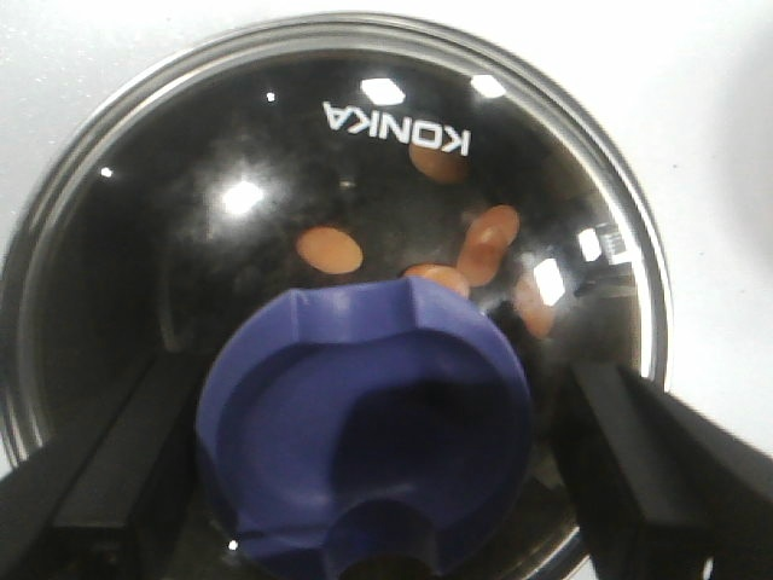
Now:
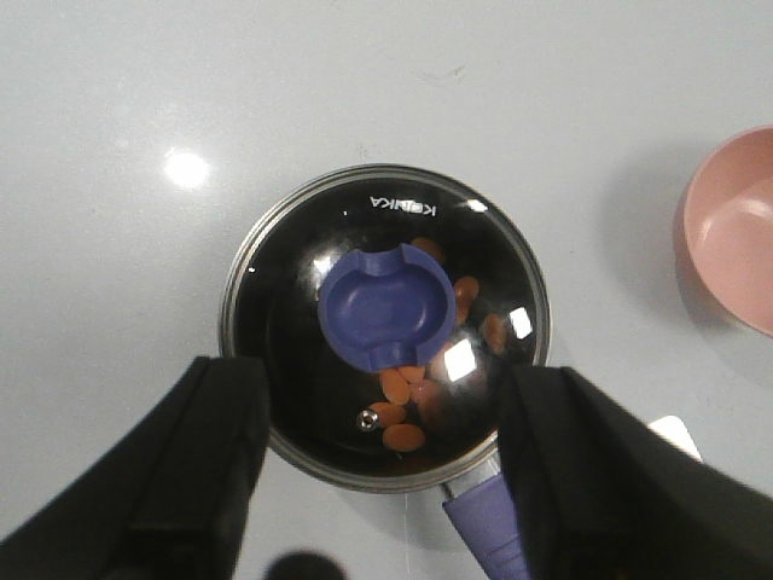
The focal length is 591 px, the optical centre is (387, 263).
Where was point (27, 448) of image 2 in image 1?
out of view
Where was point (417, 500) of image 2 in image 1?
hidden
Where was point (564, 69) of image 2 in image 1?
out of view
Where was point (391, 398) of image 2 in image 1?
hidden
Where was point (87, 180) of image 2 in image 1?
out of view
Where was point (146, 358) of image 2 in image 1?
out of view
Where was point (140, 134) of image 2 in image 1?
out of view
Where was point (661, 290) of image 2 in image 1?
out of view
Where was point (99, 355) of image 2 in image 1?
out of view
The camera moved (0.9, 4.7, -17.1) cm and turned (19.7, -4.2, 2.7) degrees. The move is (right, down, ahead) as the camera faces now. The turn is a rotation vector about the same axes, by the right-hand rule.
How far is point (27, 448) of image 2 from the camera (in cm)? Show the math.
Match in image 1: out of view, so can't triangulate
Estimated depth: about 38.1 cm
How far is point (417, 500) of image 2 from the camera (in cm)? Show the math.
Match in image 1: hidden, so can't triangulate
Estimated depth: about 37.5 cm
